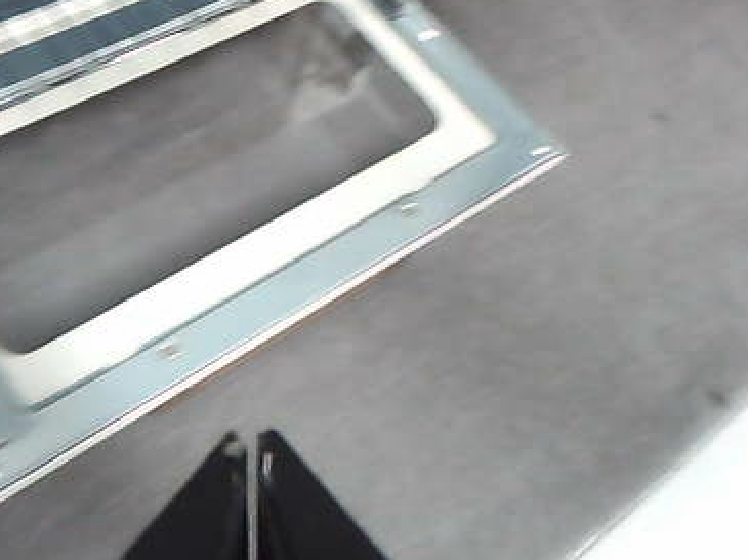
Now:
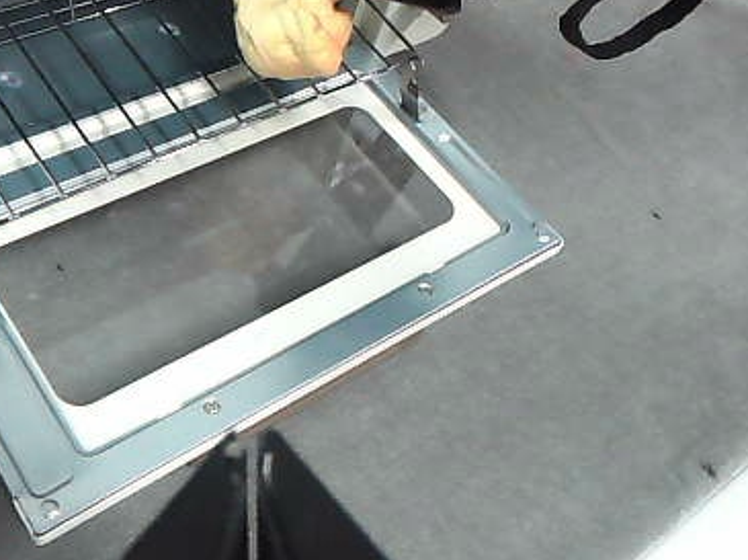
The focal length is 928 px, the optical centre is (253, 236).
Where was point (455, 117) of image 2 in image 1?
[440, 11]
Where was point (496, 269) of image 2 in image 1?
[489, 186]
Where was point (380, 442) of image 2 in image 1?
[360, 379]
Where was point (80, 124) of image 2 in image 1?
[8, 24]
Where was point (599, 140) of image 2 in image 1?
[599, 35]
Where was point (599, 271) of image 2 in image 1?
[599, 182]
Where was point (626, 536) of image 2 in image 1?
[627, 473]
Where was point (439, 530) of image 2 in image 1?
[425, 474]
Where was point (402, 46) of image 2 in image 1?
out of view
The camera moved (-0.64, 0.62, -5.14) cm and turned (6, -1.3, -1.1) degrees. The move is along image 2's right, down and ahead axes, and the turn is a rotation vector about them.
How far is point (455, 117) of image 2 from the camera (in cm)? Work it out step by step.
Same point in image 1: (440, 11)
Lens distortion: small
Without the rotation = (440, 11) rotated by (-6, 1.3, 1.1) degrees = (461, 115)
Disparity in x = 461 − 455 = 6 px, too small to triangulate
Depth ≈ 57.3 cm
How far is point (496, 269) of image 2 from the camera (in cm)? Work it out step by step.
Same point in image 1: (489, 186)
Lens distortion: small
Without the rotation = (489, 186) rotated by (-6, 1.3, 1.1) degrees = (512, 288)
Disparity in y = 288 − 269 = 19 px
Pixels from centre = 288 − 236 = 52 px
Depth = (focal length × move down − pixels from centre × move ahead) ÷ disparity = (928 × 0.62 − 52 × (-5.14)) ÷ 19 = (575.36 − (-267.28)) ÷ 19 = 842.64 ÷ 19 = 44.3 cm
